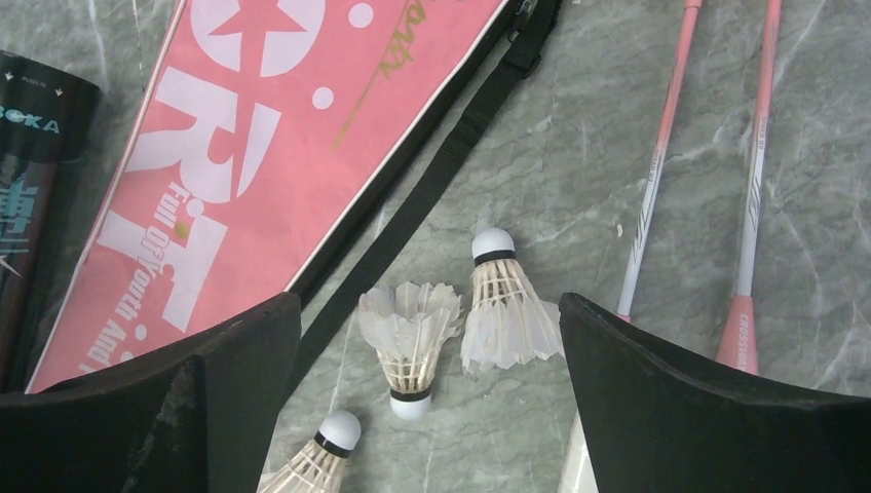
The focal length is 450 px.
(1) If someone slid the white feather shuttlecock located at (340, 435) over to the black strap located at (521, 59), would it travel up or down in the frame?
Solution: up
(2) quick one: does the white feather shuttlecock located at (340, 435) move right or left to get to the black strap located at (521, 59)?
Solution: right
